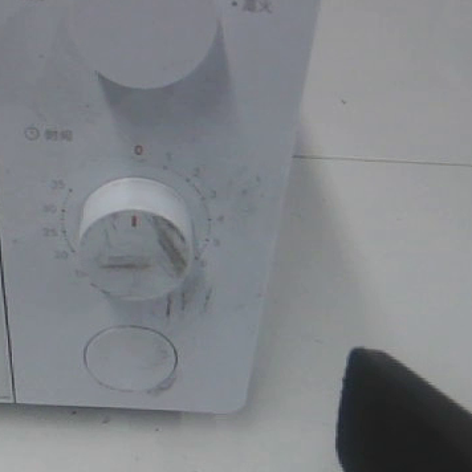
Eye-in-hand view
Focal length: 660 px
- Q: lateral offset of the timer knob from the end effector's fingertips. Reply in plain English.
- To be in line with the timer knob, the fingertips should slide 0.1 inches left.
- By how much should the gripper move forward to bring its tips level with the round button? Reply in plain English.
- The forward distance from the fingertips along the approach axis to the round button is 4.7 inches.
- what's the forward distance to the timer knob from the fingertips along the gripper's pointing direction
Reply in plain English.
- Moving straight along its axis, the tool tip reaches the level of the timer knob after 3.4 inches.
